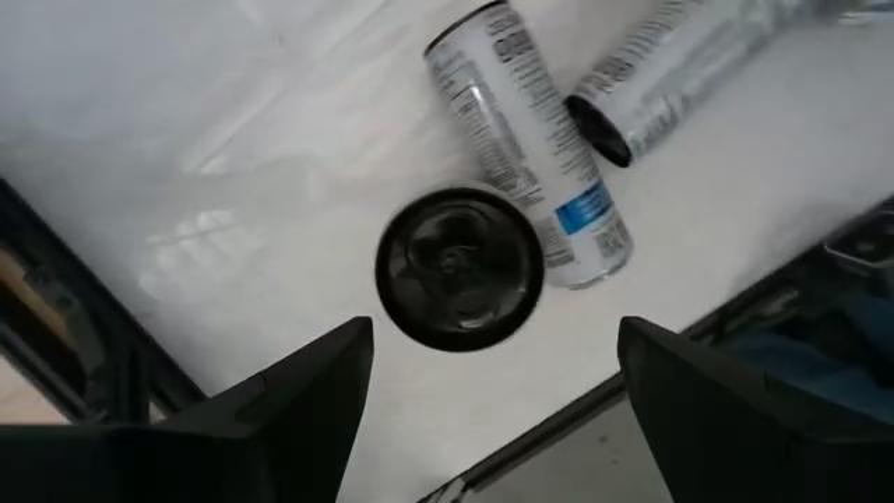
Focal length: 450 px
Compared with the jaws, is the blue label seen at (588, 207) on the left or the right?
right

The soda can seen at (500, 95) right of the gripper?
yep

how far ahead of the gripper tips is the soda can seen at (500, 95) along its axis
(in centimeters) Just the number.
14.1

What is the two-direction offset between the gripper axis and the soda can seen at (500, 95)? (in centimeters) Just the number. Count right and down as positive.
[1.4, -5.4]

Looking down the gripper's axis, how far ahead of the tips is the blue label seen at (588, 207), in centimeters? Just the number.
13.6

